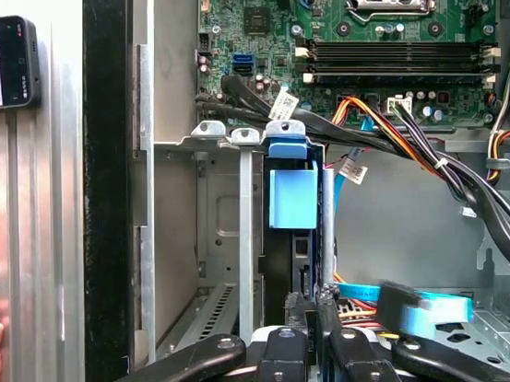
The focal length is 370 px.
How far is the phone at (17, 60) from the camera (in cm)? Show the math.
Physical size ≈ 7.7 cm
Edge pixels: (17, 17), (17, 107)
Size in pixels = 107 − 17 = 90 px
Depth = focal length × physical size ÷ size in pixels = 370 × 7.7 ÷ 90 = 31.7 cm
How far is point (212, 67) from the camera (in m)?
0.300
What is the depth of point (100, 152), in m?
0.145
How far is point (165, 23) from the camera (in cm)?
23.2
